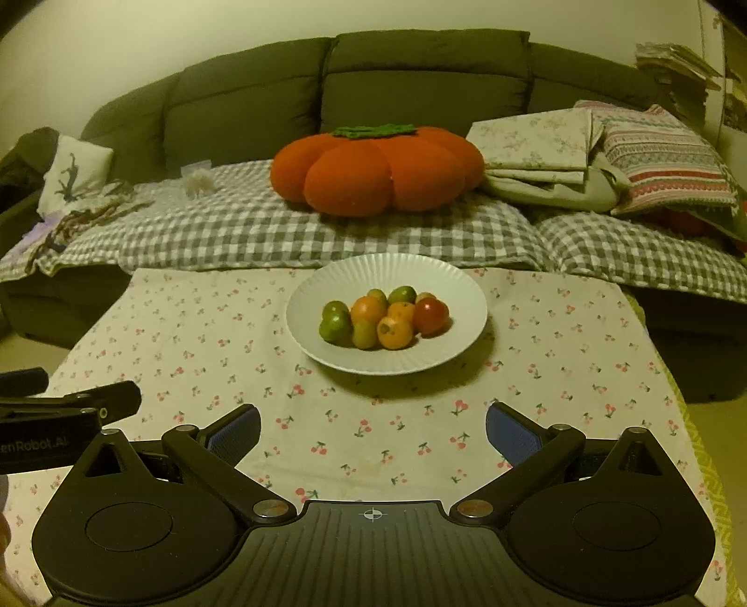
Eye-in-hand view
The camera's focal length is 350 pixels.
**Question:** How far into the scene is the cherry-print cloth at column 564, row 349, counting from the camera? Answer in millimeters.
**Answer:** 341 millimeters

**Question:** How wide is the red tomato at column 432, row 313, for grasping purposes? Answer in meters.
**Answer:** 0.035 meters

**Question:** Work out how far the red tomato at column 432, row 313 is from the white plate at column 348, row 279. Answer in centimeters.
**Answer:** 13.0 centimeters

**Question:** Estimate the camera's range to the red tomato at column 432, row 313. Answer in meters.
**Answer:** 0.337 meters

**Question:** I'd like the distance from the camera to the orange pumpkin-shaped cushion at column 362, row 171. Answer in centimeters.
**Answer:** 44.0 centimeters

